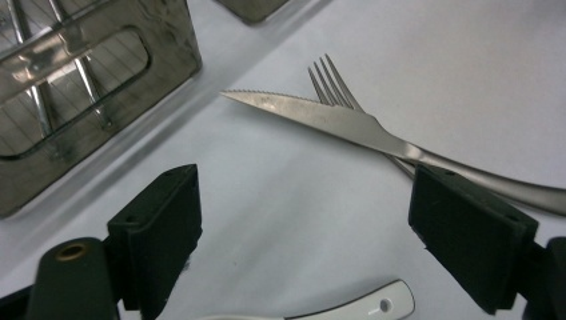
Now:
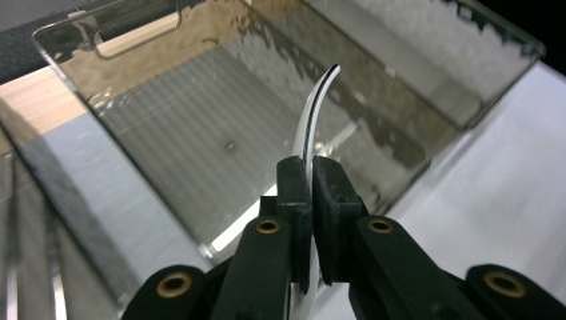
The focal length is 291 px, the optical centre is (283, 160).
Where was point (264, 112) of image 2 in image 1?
out of view
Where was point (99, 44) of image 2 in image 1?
out of view
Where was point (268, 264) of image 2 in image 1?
on the gripper
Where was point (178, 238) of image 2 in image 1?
out of view
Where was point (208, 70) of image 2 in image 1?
out of view
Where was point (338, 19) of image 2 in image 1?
out of view
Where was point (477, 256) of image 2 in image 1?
out of view
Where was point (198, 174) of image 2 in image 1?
out of view
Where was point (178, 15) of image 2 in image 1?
out of view
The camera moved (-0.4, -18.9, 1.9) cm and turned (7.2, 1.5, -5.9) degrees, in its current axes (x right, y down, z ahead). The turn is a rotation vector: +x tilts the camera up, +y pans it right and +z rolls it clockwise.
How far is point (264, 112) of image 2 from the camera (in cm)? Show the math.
Match in image 1: out of view, so can't triangulate
Estimated depth ≈ 29.0 cm
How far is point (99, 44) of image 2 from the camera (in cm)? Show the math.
Match in image 1: out of view, so can't triangulate
Estimated depth ≈ 24.8 cm
